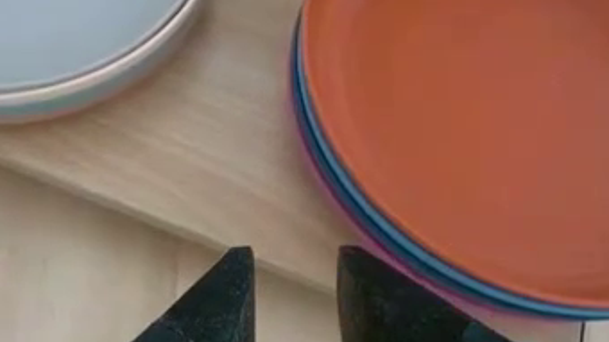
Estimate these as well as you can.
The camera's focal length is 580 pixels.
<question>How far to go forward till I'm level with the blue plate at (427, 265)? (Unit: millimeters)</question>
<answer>Around 88 mm.</answer>
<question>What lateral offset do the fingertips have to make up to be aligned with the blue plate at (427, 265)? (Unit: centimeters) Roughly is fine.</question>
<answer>5 cm right.</answer>
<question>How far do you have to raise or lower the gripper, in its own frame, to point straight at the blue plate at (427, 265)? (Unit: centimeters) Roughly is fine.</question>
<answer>5 cm down.</answer>
